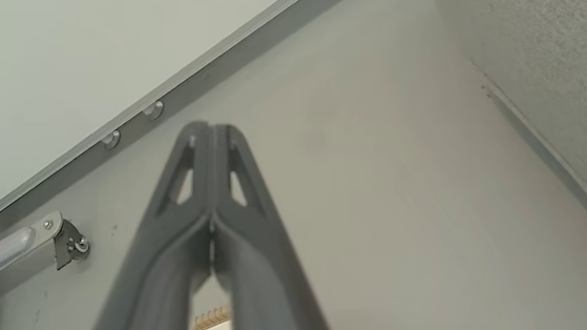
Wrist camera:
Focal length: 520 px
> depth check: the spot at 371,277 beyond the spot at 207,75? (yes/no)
No
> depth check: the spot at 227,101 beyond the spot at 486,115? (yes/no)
Yes
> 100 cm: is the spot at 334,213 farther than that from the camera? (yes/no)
No
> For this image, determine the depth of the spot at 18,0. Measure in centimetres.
Estimated at 58.8 cm.
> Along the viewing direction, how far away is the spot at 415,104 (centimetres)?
Roughly 62.1 cm.
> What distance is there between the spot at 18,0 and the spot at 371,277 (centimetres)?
It's about 52.8 cm.
